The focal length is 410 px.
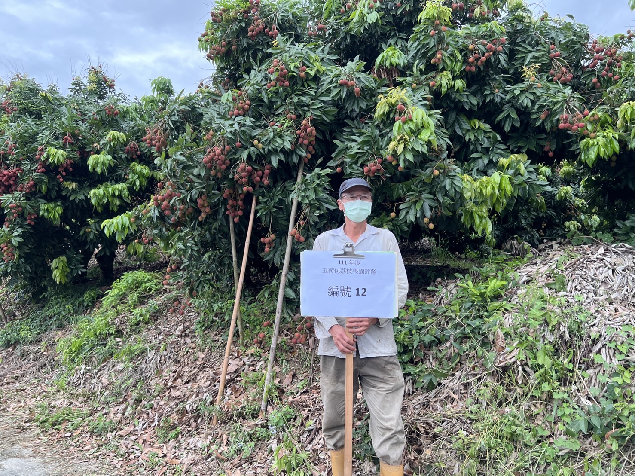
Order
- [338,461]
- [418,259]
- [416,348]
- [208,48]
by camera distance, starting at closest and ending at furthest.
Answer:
[338,461], [416,348], [208,48], [418,259]

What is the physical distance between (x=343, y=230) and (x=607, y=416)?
6.51 feet

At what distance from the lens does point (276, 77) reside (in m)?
4.06

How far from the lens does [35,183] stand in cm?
664

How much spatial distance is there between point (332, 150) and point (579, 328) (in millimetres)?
2897

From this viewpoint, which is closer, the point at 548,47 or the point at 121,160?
the point at 548,47

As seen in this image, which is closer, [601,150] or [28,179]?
[601,150]

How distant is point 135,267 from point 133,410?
4976mm

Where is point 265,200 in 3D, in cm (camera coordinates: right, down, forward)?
(-54, -39, 421)

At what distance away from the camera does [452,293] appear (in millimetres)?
3922

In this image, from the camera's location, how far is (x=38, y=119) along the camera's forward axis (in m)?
7.98

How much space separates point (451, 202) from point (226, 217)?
245 centimetres

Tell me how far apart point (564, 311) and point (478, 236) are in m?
2.69

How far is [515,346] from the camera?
3.08m

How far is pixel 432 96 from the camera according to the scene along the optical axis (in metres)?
4.09

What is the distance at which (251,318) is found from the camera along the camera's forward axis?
194 inches

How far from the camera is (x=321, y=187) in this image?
12.9 feet

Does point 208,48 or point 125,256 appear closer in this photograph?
point 208,48

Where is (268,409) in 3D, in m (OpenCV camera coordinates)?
(-0.46, 1.63, 3.86)

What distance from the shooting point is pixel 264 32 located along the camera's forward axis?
16.6 feet

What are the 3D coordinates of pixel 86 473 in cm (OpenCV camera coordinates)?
(-215, 219, 378)

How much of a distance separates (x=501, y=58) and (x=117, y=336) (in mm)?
6298

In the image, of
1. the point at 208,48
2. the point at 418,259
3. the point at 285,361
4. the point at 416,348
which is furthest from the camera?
the point at 418,259
